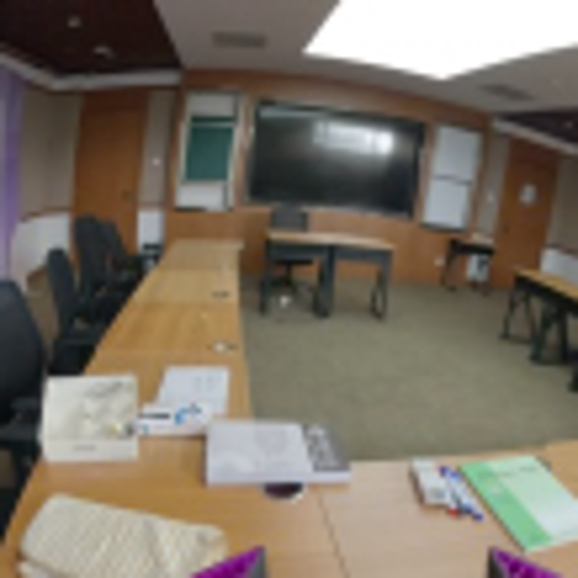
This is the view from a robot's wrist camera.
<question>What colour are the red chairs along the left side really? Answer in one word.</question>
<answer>Black</answer>
<question>How far off is the carpeted floor near (384, 363) from whoever took this picture in metres?</question>
<answer>3.45 metres</answer>
<question>Which of the spot at (511, 368) and the spot at (13, 336) is at the greater distance from the camera?</question>
<answer>the spot at (511, 368)</answer>
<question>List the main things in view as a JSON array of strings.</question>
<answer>["desks", "chairs", "wall screen", "boards", "doors", "carpet", "cream cloth", "white box", "thick book", "green book or folder", "pens"]</answer>
<question>Which one is closer to the lens, the dark screen near (326, 156) or the pale cream towel near (119, 548), in this image?</question>
<answer>the pale cream towel</answer>
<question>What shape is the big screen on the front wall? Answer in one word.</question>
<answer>Rectangular</answer>
